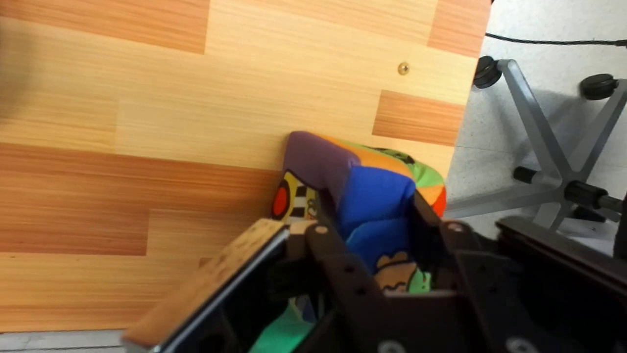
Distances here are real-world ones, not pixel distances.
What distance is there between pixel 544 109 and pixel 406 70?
1.034 metres

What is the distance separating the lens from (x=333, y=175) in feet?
0.527

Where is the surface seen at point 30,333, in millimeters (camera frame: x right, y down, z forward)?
(-169, 94, 216)

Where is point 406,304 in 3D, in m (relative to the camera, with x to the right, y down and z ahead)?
(0.024, 0.032, 0.091)

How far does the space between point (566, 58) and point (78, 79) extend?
1222 millimetres

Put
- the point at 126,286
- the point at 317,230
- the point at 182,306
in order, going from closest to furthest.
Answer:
the point at 182,306 → the point at 317,230 → the point at 126,286

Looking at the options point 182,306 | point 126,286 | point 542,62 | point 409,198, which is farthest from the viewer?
point 542,62

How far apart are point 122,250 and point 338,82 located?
0.167 m

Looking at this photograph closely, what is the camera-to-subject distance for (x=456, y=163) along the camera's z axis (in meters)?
1.022

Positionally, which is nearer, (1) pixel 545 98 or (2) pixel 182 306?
(2) pixel 182 306

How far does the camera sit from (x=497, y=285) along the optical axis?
3.46 inches

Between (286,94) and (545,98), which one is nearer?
(286,94)

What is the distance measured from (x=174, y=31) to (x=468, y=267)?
18.3 cm

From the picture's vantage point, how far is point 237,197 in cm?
22.7

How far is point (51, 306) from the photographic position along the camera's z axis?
0.215m

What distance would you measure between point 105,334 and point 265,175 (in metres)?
0.142

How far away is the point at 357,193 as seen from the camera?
5.88 inches

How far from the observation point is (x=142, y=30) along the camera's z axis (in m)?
0.190

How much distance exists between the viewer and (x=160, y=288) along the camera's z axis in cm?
23.0

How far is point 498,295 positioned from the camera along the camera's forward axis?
84mm

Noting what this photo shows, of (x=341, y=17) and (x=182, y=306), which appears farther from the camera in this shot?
(x=341, y=17)

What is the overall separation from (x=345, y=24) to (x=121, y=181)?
160mm

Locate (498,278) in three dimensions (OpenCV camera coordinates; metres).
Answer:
(0.047, 0.026, 0.090)
